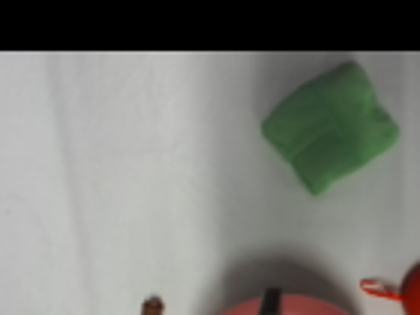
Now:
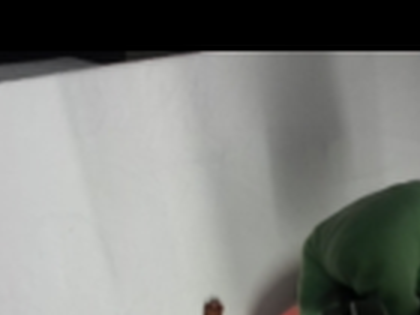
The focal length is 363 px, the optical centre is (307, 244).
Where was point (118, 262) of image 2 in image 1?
[55, 251]
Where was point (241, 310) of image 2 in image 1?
[183, 310]
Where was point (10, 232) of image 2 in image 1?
out of view
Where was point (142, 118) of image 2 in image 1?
[91, 103]
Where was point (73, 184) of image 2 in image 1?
[12, 165]
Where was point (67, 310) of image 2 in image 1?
out of view
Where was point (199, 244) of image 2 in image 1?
[143, 238]
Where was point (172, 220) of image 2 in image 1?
[116, 211]
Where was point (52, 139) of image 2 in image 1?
out of view
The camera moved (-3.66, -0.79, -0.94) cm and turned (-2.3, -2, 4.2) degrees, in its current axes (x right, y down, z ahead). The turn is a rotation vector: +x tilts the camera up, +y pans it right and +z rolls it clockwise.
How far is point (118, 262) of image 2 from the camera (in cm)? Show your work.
Match in image 1: (55, 251)
Lens distortion: small
Without the rotation = (55, 251) rotated by (2.3, 2, -4.2) degrees = (74, 254)
Shift in x = 74 - 118 = -44 px
Pixels from centre = 74 - 307 = -233 px
Depth = (focal length * move right - pixels from centre * move ahead) / shift = (363 * (-3.66) - (-233) * (-0.94)) / (-44) = (-1328.58 - 219.02) / (-44) = -1547.6 / (-44) = 35.2 cm
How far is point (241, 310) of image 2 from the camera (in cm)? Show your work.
Match in image 1: (183, 310)
Lens distortion: small
Without the rotation = (183, 310) rotated by (2.3, 2, -4.2) degrees = (202, 303)
Shift in x = 202 - 241 = -39 px
Pixels from centre = 202 - 307 = -105 px
Depth = (focal length * move right - pixels from centre * move ahead) / shift = (363 * (-3.66) - (-105) * (-0.94)) / (-39) = (-1328.58 - 98.7) / (-39) = -1427.28 / (-39) = 36.6 cm
